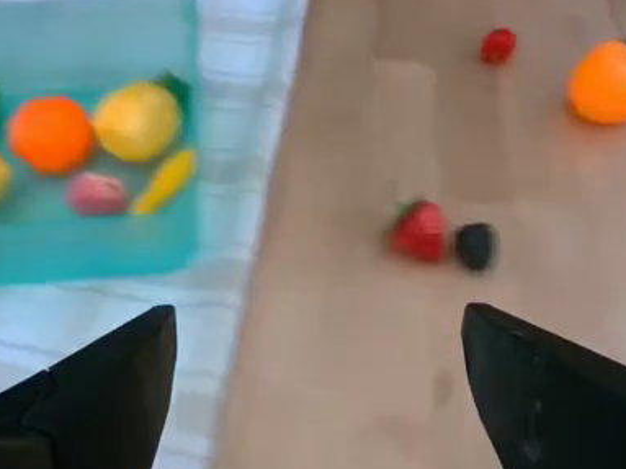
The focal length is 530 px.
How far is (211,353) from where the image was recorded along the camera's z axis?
0.27 meters

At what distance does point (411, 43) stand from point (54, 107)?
0.902ft

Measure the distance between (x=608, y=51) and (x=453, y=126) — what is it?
0.10m

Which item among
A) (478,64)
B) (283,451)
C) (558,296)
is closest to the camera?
(283,451)

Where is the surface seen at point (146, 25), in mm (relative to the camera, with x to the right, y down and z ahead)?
(-115, -145, 357)

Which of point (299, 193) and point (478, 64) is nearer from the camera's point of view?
point (299, 193)

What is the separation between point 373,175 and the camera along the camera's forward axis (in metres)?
0.35

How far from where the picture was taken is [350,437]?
0.26 metres

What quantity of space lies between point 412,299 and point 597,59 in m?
0.21

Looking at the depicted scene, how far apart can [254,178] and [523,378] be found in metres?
0.27

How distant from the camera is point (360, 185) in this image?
1.147ft

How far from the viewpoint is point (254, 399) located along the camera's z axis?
0.27 meters

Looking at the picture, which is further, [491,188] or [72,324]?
[491,188]

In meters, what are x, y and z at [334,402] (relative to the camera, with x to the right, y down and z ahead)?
(0.010, 0.085, 0.269)

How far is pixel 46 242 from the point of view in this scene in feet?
0.81

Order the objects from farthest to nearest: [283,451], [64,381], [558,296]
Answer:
[558,296], [283,451], [64,381]

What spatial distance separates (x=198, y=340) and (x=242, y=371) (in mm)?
29

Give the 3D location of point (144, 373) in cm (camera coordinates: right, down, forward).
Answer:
(-2.8, 2.3, 8.4)

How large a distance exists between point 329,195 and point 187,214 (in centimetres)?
11.9

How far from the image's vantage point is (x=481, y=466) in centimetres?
25.7

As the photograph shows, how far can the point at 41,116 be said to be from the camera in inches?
12.44

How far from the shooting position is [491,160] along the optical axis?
0.37m

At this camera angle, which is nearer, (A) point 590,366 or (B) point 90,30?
(A) point 590,366
